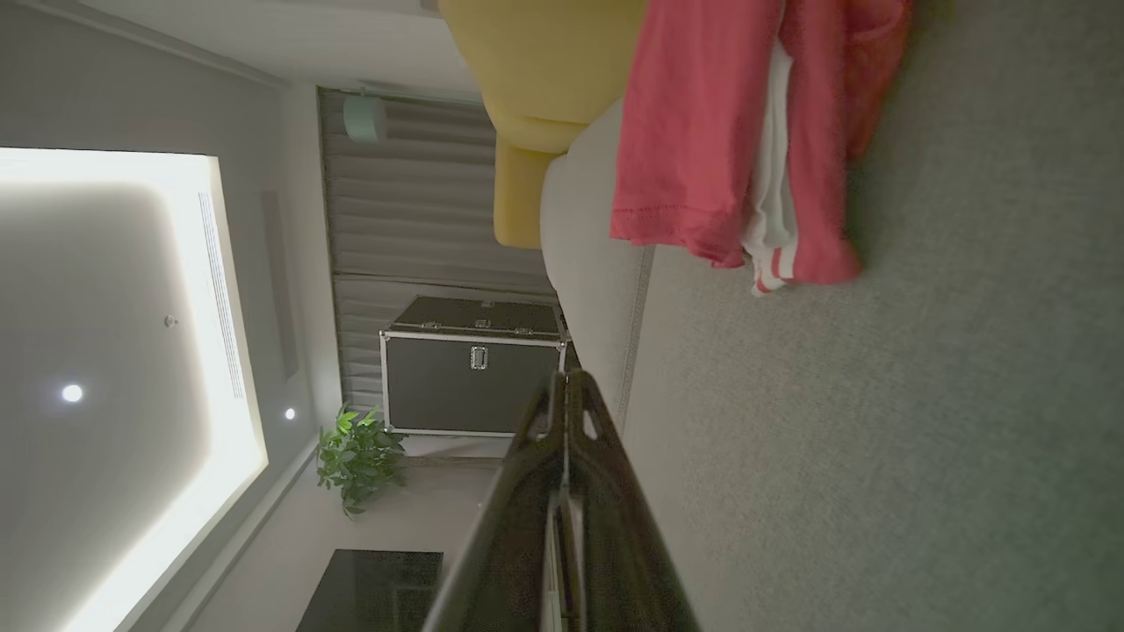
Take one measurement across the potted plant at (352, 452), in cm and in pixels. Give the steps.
Actual size ≈ 60.3 cm
Opposite edges: (332, 430), (385, 488)
Size in the image = √((385 − 332)² + (488 − 430)²) = 79 px
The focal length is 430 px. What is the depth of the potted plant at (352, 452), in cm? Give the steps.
Distance from the camera = focal length × actual size / size in the image = 430 × 60.3 / 79 = 328.2 cm
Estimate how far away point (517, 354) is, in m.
2.75
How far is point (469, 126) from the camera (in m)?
3.25
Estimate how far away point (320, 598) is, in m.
2.46
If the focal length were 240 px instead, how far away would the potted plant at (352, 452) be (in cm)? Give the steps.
Distance from the camera = focal length × actual size / size in the image = 240 × 60.3 / 79 = 183.2 cm
